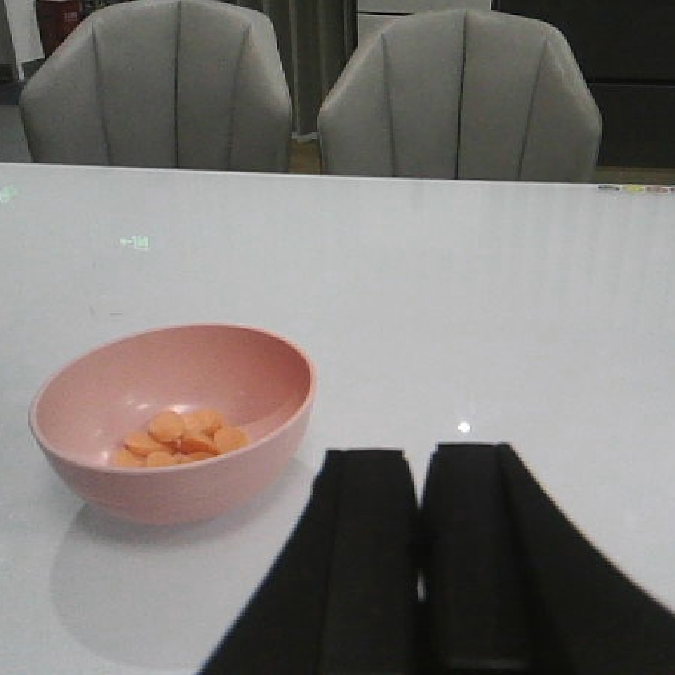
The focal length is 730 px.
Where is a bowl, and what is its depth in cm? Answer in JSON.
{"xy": [244, 371], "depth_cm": 42.1}
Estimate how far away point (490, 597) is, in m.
0.078
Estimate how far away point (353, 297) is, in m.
0.597
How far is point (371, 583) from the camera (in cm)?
7.9
